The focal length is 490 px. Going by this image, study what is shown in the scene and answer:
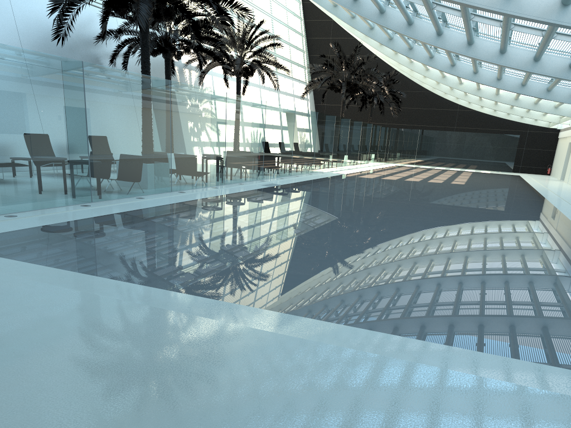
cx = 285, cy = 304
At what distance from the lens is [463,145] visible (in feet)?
119

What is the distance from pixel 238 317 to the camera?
174 inches

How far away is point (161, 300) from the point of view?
4709 mm

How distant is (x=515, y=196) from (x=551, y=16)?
1032cm

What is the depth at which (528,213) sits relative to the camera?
13.4 m

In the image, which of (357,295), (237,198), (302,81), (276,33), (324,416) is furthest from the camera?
(302,81)

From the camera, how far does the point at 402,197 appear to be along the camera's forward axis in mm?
15428

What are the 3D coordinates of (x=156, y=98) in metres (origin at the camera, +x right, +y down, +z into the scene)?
(-3.01, -4.79, 11.34)

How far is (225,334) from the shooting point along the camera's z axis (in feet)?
13.0

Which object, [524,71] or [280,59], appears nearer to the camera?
[524,71]

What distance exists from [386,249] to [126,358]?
5211 mm

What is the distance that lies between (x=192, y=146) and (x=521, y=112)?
25076 mm

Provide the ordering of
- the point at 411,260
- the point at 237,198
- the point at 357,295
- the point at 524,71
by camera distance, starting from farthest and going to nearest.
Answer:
the point at 524,71
the point at 237,198
the point at 411,260
the point at 357,295

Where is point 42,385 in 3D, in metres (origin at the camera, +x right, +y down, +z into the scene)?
(-1.50, 0.50, 3.01)

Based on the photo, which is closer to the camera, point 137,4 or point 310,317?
point 310,317

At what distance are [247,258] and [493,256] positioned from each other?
3957 millimetres

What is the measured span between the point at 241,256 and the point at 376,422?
13.8ft

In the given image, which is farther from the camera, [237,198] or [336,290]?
[237,198]

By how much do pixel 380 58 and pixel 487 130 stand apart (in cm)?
1003

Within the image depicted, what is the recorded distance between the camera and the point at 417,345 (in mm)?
4077

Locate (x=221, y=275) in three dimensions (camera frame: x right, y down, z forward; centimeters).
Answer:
(-75, -35, 574)

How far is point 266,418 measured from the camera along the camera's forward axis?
111 inches

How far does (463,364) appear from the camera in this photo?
12.3ft
